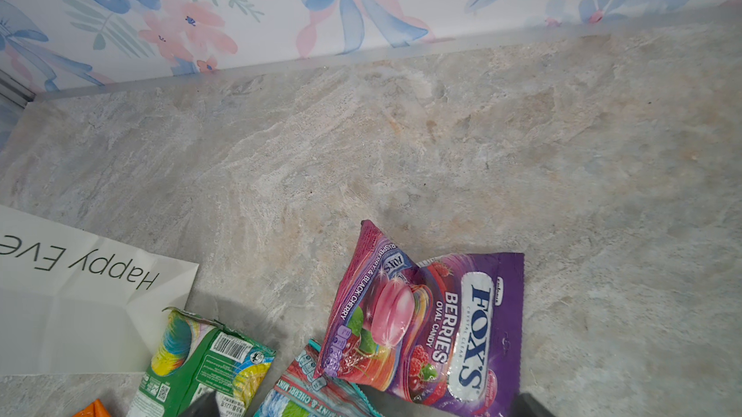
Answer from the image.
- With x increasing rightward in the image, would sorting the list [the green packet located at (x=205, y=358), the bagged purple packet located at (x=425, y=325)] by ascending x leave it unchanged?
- yes
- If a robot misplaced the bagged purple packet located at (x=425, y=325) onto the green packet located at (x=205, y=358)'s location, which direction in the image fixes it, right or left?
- right
